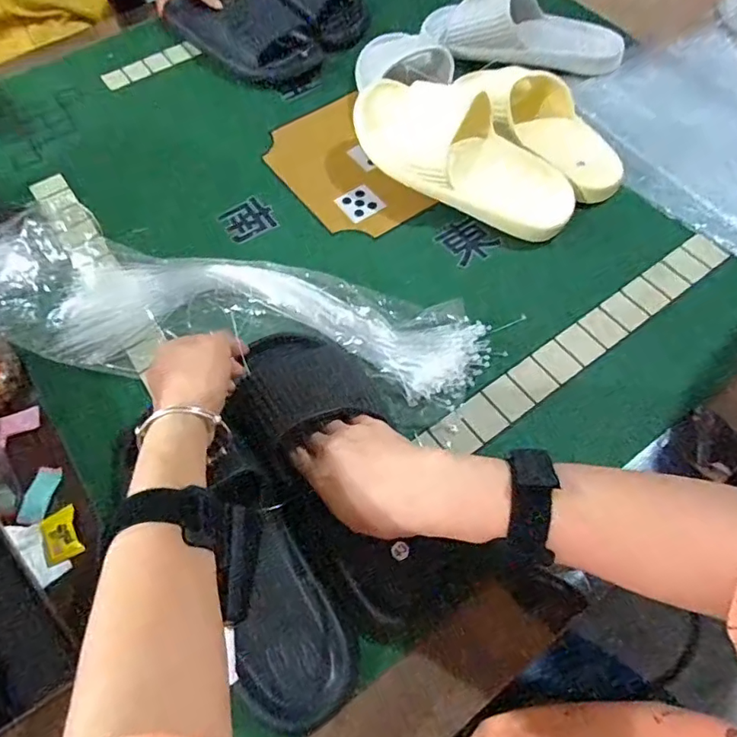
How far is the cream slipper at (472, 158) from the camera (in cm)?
54.4
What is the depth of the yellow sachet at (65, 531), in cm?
40.3
